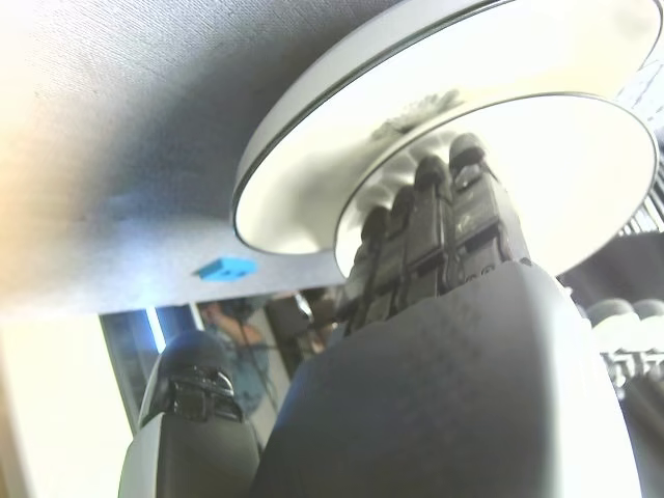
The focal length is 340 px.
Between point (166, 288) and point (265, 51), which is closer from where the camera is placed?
point (265, 51)

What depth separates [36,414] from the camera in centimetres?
41.1

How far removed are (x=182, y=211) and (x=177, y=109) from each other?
7.0cm

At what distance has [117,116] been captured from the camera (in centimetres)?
10.1

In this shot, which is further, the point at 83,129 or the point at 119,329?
the point at 119,329

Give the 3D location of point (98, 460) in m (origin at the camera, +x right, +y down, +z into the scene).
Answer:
(-0.321, 0.244, 0.418)

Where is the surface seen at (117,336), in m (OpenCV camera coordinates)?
(-0.326, 0.099, 0.468)

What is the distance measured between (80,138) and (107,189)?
31 mm

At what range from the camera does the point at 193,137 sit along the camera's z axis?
122 millimetres

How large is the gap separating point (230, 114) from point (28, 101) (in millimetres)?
54

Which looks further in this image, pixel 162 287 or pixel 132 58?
pixel 162 287

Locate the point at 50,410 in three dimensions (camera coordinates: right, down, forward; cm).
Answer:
(-37.9, 18.1, 41.6)

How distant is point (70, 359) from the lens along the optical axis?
43.7cm

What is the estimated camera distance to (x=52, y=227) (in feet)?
0.452

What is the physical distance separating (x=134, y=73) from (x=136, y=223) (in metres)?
0.091

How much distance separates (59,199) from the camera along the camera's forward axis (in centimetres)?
12.4

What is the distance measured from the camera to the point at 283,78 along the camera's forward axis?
0.113 m

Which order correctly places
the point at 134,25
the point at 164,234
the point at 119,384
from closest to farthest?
the point at 134,25
the point at 164,234
the point at 119,384

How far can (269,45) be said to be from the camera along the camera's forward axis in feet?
0.322

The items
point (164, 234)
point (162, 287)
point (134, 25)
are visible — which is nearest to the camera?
point (134, 25)

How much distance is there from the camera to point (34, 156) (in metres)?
0.101

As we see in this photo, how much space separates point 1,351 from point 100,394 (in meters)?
0.129

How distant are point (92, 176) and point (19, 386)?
1.550ft
